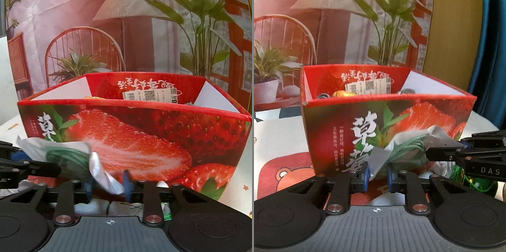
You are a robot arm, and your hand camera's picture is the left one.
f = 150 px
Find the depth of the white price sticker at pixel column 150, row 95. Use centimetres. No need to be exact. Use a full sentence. Seen from the camera, the white price sticker at pixel column 150, row 95 lies at a depth of 36 centimetres.
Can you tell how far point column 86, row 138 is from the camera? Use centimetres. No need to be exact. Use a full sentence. Point column 86, row 138 sits 18 centimetres from the camera.
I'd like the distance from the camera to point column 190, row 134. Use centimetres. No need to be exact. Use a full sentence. Point column 190, row 134 lies at roughly 14 centimetres from the camera.
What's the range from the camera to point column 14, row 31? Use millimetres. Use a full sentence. The distance between the lens and point column 14, row 31 is 599 millimetres.
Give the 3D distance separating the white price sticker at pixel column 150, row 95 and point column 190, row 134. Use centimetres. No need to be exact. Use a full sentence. The direct distance between the white price sticker at pixel column 150, row 95 and point column 190, row 134 works out to 23 centimetres.
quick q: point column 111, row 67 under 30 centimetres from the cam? no
